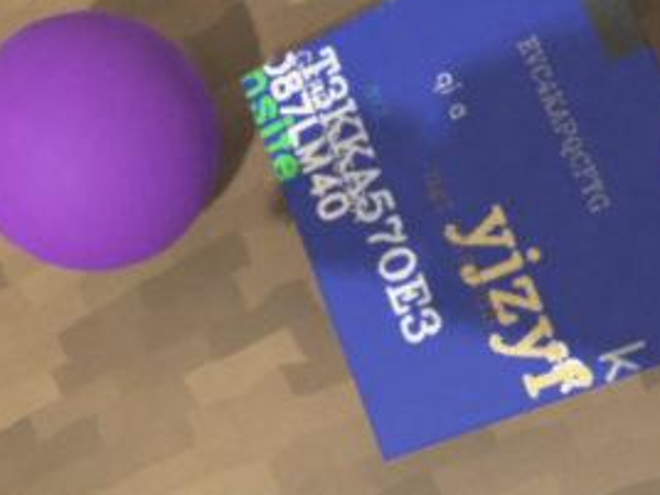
The image puts the ball near (89, 141) at a depth of 213mm.
Behind the box near (503, 190), at a greater camera distance, sits pixel (171, 368), by 45mm.
The z-distance from the camera to pixel (466, 210) is 225mm.
The depth of pixel (55, 414) is 279mm.
From the camera's viewpoint, the farther of pixel (538, 286) and pixel (75, 323) is pixel (75, 323).
Pixel (333, 422) sits 252mm from the camera.
From the look of it, pixel (195, 104) is 232mm from the camera.
Measured point to point, pixel (466, 210) and the ball near (89, 141) are 88mm apart.
